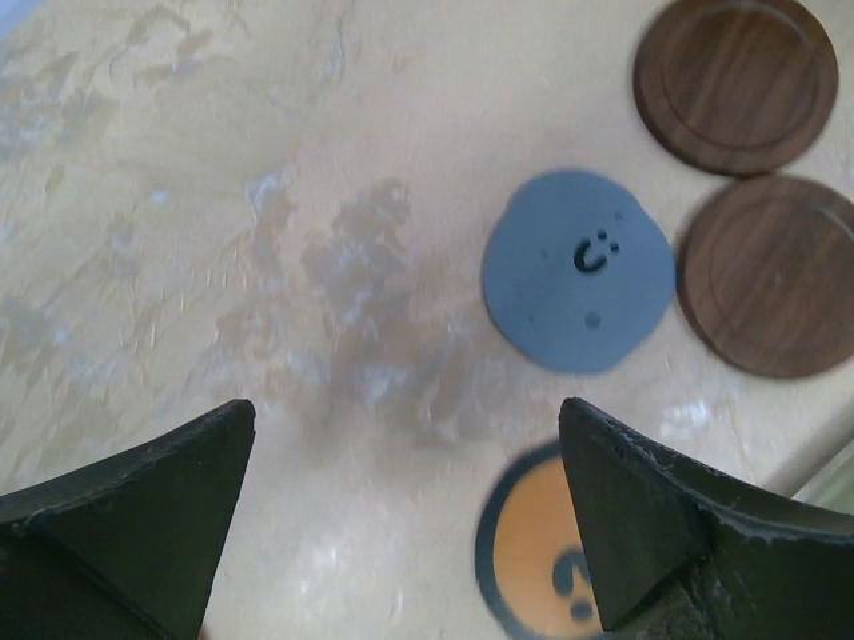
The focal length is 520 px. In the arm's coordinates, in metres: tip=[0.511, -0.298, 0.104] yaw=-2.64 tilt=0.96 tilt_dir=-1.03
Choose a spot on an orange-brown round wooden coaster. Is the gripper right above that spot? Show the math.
Orange-brown round wooden coaster: at (766, 256)
Where the gripper would land: (420, 405)
Offset right in the image ≈ 0.151 m
Offset up in the image ≈ 0.065 m
Image right, in the arm's axes = (cos(yaw), sin(yaw)) = (cos(-2.64), sin(-2.64)) = (-0.877, -0.481)
Image up, in the arm's axes = (-sin(yaw), cos(yaw)) = (0.481, -0.877)
Move = offset right · image right + offset up · image up = 0.151 · (-0.877, -0.481) + 0.065 · (0.481, -0.877) = (-0.101, -0.130) m
Goal = tip + move = (0.511, -0.298) + (-0.101, -0.130) = (0.410, -0.428) m
Distance to move = √((-0.101)² + (-0.130)²) = 0.165 m
Lined up (within 0.02 m)? 0.165 ≥ 0.02, so no
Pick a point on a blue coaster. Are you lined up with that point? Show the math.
Blue coaster: at (579, 267)
Where the gripper would land: (420, 405)
Offset right in the image ≈ 0.070 m
Offset up in the image ≈ 0.060 m
Image right, in the arm's axes = (cos(yaw), sin(yaw)) = (cos(-2.64), sin(-2.64)) = (-0.877, -0.481)
Image up, in the arm's axes = (-sin(yaw), cos(yaw)) = (0.481, -0.877)
Move = offset right · image right + offset up · image up = 0.070 · (-0.877, -0.481) + 0.060 · (0.481, -0.877) = (-0.033, -0.086) m
Goal = tip + move = (0.511, -0.298) + (-0.033, -0.086) = (0.478, -0.384) m
Distance to move = √((-0.033)² + (-0.086)²) = 0.092 m
Lined up (within 0.02 m)? 0.092 ≥ 0.02, so no
